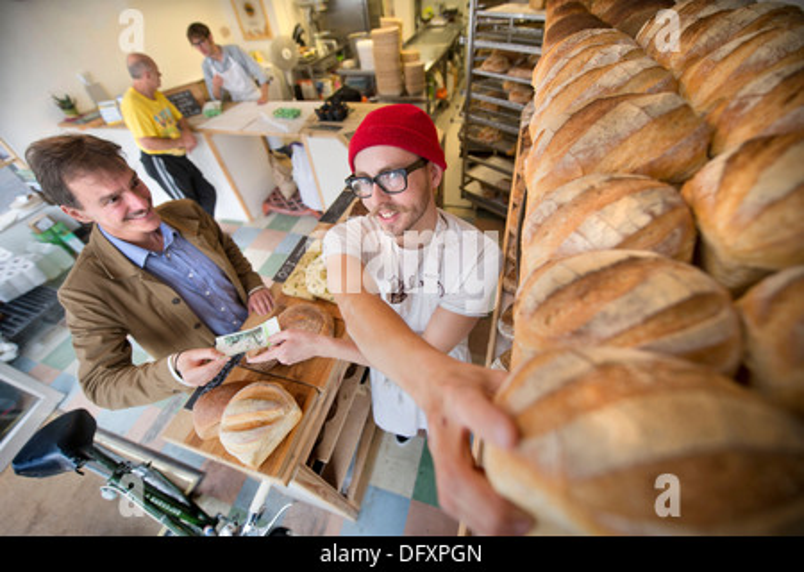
> Depth estimate for the eyeglasses seen at x=383, y=181, please. Answer in cm. Just the number.
62.9
> Say how far point x=731, y=442 is from the eyeglasses seen at x=383, y=181. Answer in cm. Just the number.
54.2
> need distance the banknote seen at x=247, y=338 to point x=606, y=161
Answer in cm. Just the number.
69.1
